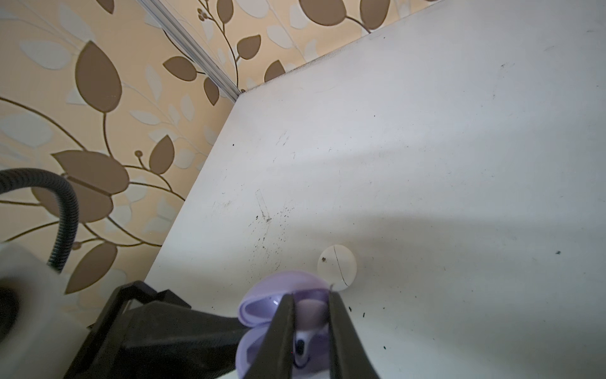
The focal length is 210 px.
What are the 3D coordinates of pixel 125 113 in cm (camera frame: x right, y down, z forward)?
(-47.9, -16.8, 54.7)

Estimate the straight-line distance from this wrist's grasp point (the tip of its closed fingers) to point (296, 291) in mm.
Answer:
9

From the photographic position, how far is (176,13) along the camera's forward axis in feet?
2.036

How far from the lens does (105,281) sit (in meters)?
0.501

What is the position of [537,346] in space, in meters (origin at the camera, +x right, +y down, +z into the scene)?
(0.171, 0.116, 0.160)

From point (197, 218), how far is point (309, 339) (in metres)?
0.498

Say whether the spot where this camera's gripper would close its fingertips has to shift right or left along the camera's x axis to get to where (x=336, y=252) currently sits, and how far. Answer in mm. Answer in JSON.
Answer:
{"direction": "right", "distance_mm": 33}

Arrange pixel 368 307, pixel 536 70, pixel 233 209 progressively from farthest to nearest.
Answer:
1. pixel 233 209
2. pixel 536 70
3. pixel 368 307

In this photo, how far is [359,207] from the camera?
0.968ft

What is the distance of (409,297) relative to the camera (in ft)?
0.710

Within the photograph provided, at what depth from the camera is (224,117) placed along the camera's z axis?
794 millimetres

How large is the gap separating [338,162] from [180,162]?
53.9 cm

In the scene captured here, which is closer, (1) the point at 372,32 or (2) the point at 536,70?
(2) the point at 536,70

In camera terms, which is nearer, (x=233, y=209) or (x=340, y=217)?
(x=340, y=217)

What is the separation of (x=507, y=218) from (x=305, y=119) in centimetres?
36.9

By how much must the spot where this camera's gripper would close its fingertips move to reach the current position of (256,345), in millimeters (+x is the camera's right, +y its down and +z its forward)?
(-24, 20, 4)

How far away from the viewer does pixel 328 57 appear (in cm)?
55.6

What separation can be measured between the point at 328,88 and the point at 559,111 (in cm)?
36.3

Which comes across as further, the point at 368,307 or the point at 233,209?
the point at 233,209

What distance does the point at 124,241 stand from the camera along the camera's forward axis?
53.3cm

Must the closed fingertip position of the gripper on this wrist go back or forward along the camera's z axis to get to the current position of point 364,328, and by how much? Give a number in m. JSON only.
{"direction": "forward", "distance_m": 0.129}

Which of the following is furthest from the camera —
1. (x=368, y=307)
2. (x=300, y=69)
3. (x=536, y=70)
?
(x=300, y=69)

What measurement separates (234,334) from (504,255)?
232 mm

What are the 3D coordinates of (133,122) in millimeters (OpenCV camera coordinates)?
(-469, -152, 562)

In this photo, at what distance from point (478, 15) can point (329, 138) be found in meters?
0.307

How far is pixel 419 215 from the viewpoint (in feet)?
0.818

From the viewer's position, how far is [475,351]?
175 millimetres
